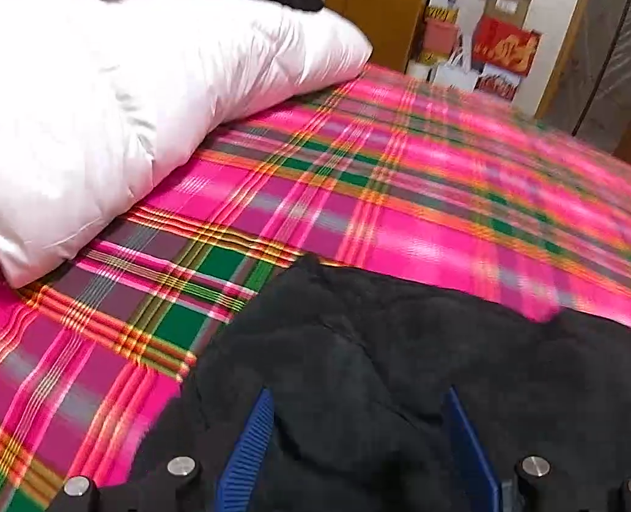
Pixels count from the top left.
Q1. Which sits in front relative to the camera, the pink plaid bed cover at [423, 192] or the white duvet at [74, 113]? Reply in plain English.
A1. Between the pink plaid bed cover at [423, 192] and the white duvet at [74, 113], the one closer to the camera is the white duvet.

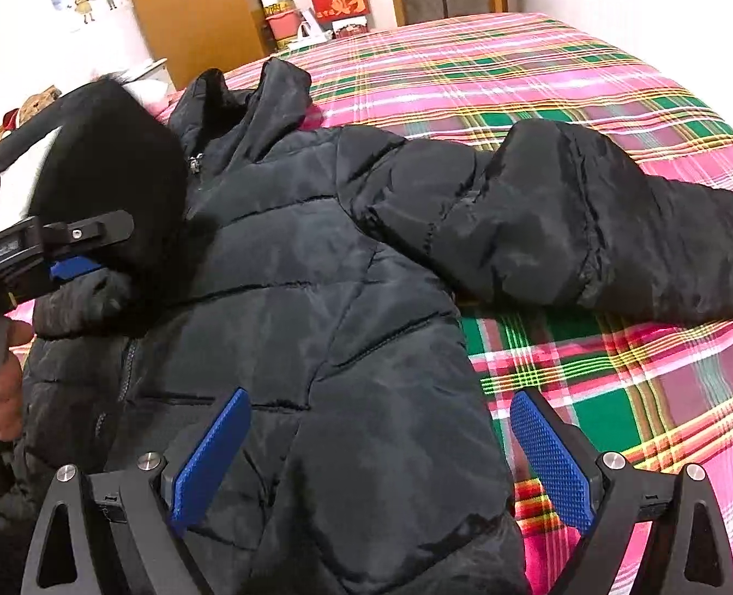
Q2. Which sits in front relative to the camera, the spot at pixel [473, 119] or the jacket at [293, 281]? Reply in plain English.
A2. Between the spot at pixel [473, 119] and the jacket at [293, 281], the one closer to the camera is the jacket at [293, 281].

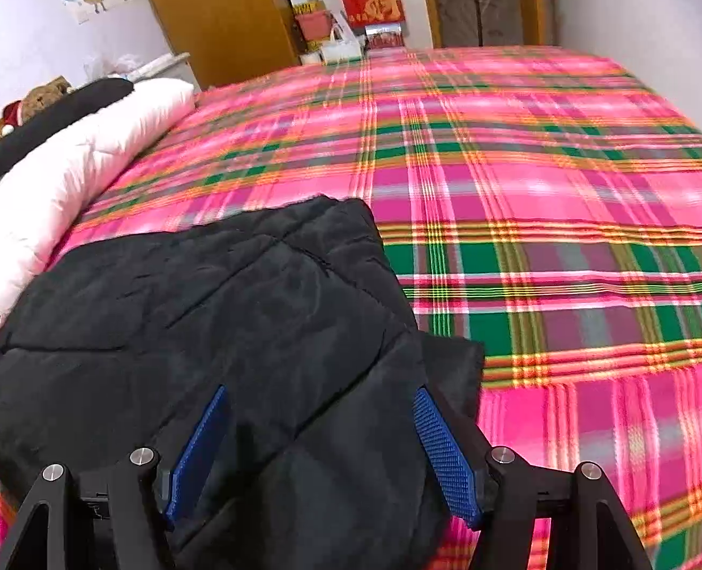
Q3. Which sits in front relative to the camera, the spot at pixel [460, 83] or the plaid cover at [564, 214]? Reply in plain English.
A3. Between the spot at pixel [460, 83] and the plaid cover at [564, 214], the one closer to the camera is the plaid cover at [564, 214].

